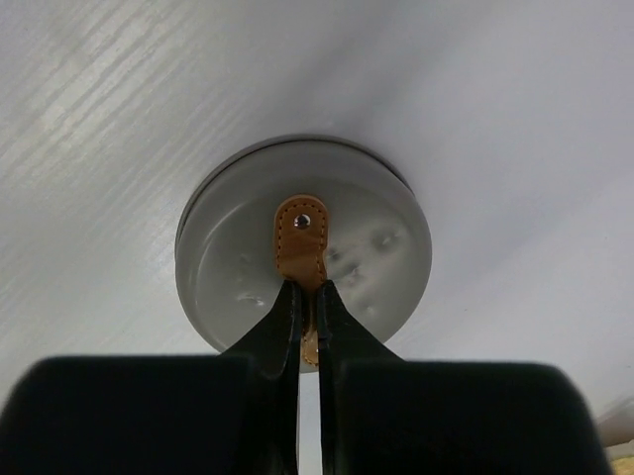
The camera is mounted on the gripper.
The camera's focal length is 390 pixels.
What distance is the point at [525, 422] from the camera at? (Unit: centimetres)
Maybe 3.0 cm.
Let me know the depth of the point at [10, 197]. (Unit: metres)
I'd say 0.140 m.
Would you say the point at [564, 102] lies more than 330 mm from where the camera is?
no
